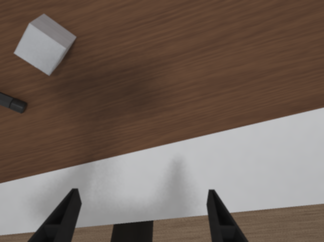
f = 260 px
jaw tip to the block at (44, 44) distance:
0.106 m
